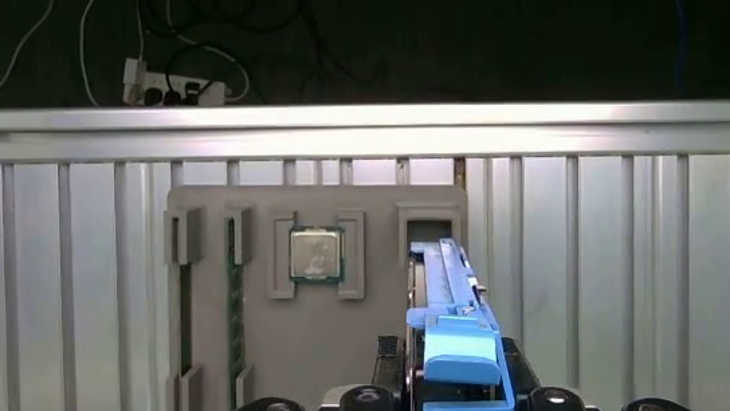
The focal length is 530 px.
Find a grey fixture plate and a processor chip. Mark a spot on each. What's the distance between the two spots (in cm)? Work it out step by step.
Grey fixture plate: pixel (340, 336), depth ~ 36.6 cm
Processor chip: pixel (314, 255), depth ~ 35.4 cm
Difference in the image plane ~ 6.0 cm
Depth difference = 36.6 - 35.4 = 1.2 cm
Total distance = sqrt(difference in the image plane**2 + depth difference**2) = sqrt(6.0**2 + 1.2**2) = 6.1 cm
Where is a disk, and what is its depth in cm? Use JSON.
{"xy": [440, 289], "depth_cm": 18.6}
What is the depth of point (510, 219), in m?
0.377
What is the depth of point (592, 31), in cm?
122.5
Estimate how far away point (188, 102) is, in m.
1.164
